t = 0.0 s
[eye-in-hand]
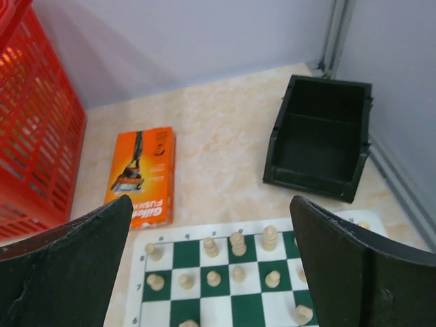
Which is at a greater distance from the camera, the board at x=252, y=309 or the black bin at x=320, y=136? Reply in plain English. The black bin is more distant.
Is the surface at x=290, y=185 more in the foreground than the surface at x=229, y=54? Yes
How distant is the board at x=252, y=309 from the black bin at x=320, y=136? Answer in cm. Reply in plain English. roughly 28.2cm
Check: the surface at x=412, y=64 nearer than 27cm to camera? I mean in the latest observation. No
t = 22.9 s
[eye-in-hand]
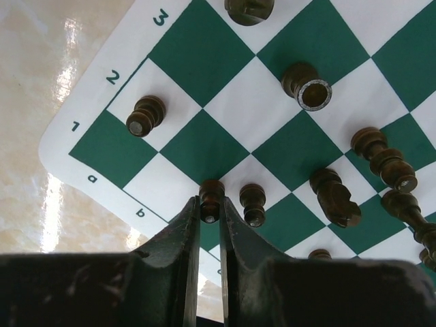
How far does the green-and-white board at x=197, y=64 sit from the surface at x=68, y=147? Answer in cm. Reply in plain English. ~9.0cm
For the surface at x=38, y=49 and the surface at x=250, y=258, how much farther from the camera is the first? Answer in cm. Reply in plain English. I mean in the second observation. My estimate is 6.2cm.
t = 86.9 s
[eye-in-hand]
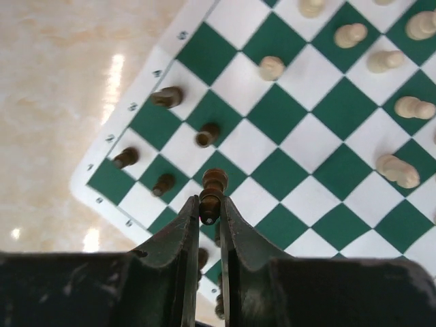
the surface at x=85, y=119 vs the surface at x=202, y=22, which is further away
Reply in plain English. That's the surface at x=85, y=119.
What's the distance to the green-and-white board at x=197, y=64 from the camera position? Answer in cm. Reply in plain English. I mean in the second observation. About 13.0cm.
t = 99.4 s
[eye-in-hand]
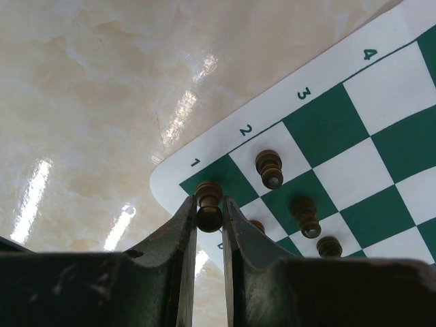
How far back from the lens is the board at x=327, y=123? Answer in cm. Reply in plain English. Roughly 15.1cm.
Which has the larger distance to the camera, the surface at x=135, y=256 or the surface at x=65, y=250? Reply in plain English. I think the surface at x=65, y=250.
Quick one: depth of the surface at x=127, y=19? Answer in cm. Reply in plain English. Close to 13.9cm.
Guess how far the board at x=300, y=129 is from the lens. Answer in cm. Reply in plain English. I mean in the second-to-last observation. I'd say 21.9cm.
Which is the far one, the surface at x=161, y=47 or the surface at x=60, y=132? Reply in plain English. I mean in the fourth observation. Looks like the surface at x=60, y=132.
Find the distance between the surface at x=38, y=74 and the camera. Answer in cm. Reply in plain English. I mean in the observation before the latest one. The surface at x=38, y=74 sits about 23.9cm away.
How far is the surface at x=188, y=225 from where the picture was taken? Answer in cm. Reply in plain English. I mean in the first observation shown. Roughly 38.1cm.
